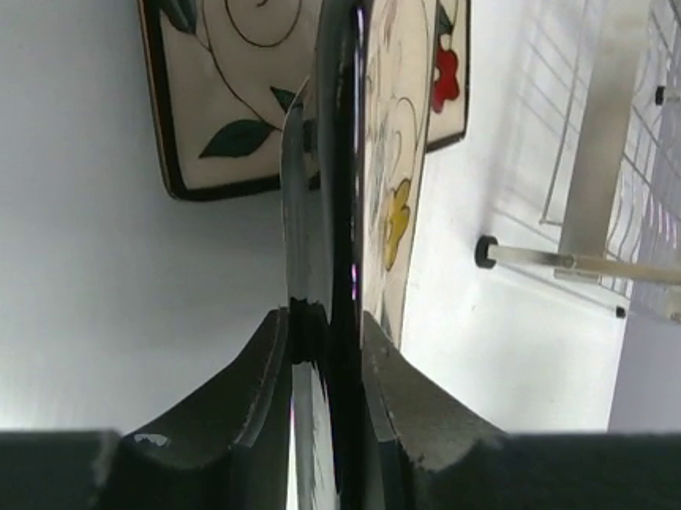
Checking: how far is pixel (443, 24) from my camera right now? In mm, please. Roughly is fine.
=> 335mm.
how far away is pixel (468, 269) from the camera in this shot
In mm, please. Roughly is fine.
=> 426mm.
Verify: pixel (534, 390) has smaller depth from the camera than pixel (670, 349). Yes or no?
=> Yes.
What's the 3D distance pixel (443, 24) to pixel (468, 269)? In mm, please. Roughly is fine.
=> 166mm.
Could you estimate how far pixel (161, 76) is from the camera? In mm, please. Roughly is fine.
=> 204mm.
Determine whether pixel (100, 114) is located at a distance greater than 100mm from the camera. Yes or no?
=> Yes.
distance from pixel (534, 390) to pixel (670, 349)? In mm, please. Roughly is fine.
=> 348mm.
Does pixel (68, 400) sit beyond the 500mm mark from the camera? Yes or no?
=> No.
